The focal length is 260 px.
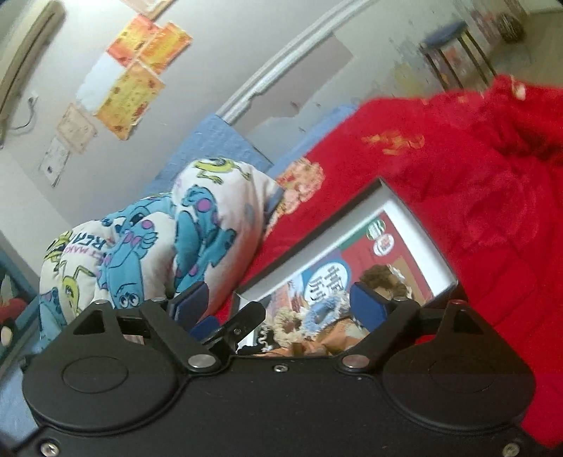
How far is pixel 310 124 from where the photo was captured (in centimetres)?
125.0

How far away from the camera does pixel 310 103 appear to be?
1.21m

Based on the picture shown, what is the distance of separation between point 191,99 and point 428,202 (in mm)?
1216

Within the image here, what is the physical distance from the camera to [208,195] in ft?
1.91

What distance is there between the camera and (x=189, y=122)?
119.5cm

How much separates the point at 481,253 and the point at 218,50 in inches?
52.75

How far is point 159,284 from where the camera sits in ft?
1.85

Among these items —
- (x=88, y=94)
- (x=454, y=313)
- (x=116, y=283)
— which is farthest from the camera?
(x=88, y=94)

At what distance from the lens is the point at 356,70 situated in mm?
1159

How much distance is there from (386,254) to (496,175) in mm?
167

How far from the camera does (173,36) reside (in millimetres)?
1011

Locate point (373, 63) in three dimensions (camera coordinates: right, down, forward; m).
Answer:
(0.493, -0.836, 1.146)

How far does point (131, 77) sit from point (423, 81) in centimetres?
160.7

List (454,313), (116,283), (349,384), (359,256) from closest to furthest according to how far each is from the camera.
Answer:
1. (349,384)
2. (454,313)
3. (359,256)
4. (116,283)

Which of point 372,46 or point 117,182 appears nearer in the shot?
point 372,46

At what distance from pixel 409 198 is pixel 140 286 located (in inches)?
22.63

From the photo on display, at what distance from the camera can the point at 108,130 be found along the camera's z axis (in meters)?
1.14

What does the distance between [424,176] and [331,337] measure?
0.762 feet

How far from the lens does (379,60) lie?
44.89 inches

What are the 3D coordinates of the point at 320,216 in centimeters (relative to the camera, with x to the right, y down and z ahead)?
(7.7, -1.0, 49.6)

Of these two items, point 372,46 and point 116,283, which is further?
point 372,46

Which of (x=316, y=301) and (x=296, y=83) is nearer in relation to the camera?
(x=316, y=301)

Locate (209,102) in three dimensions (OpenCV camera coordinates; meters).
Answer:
(-0.348, -0.584, 1.170)
